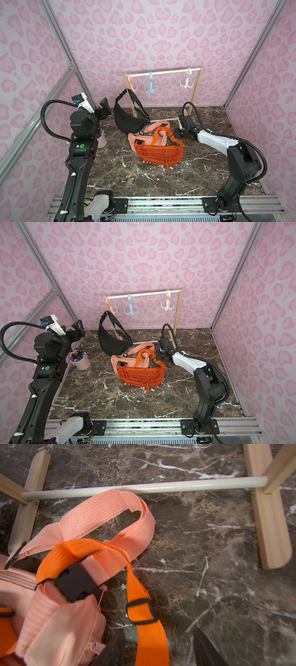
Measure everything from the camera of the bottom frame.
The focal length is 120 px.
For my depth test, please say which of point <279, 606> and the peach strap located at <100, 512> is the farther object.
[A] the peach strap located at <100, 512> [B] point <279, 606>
A
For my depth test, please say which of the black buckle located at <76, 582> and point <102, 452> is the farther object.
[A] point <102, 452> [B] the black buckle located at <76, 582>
A
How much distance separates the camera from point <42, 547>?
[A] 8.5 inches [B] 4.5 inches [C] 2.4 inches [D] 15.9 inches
A
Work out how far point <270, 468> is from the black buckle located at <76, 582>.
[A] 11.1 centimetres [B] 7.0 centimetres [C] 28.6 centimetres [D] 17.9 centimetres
C
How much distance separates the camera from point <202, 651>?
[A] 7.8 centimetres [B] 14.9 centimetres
A
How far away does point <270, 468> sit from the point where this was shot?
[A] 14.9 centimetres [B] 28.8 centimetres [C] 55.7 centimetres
A
